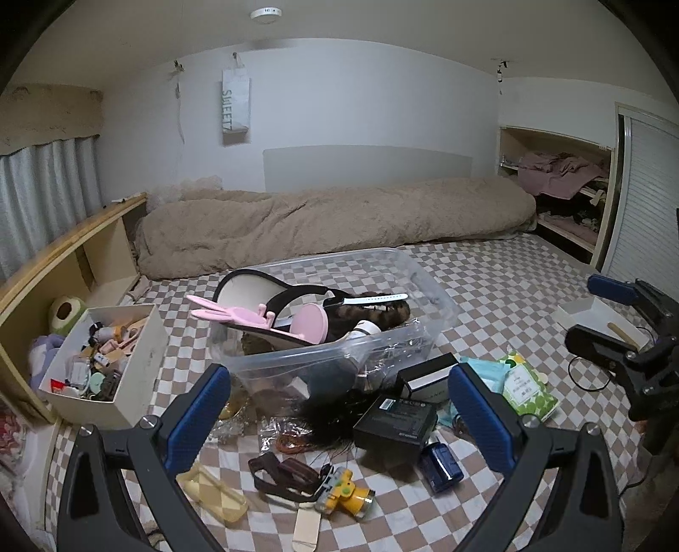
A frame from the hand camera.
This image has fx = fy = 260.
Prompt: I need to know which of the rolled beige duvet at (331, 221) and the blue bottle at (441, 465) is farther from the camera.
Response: The rolled beige duvet is the more distant one.

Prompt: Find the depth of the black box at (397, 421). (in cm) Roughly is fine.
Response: Close to 35 centimeters.

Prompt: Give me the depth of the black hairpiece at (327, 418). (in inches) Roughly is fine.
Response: Its depth is about 16 inches.

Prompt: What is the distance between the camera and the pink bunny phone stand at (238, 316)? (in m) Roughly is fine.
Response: 0.38 meters or so.

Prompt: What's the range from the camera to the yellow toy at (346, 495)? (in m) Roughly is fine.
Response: About 0.27 meters.

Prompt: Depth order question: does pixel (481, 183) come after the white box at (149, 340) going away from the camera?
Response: Yes.

